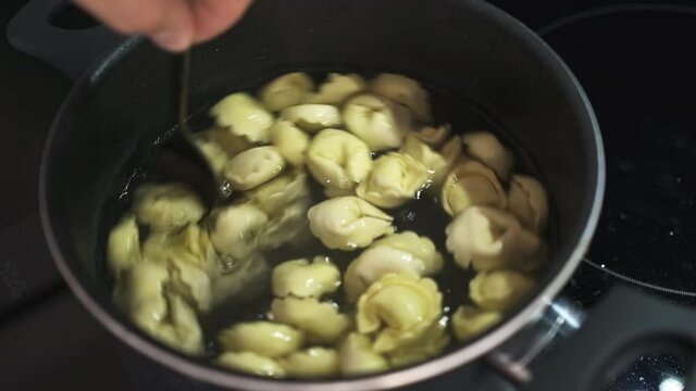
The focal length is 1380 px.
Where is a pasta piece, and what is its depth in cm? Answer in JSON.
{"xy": [492, 240], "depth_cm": 58.9}
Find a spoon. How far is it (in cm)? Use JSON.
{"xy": [185, 146], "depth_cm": 62.9}
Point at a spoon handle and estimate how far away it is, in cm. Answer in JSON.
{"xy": [182, 89], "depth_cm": 59.5}
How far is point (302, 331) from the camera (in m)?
0.57
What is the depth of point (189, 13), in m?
0.52
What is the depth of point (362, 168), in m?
0.62
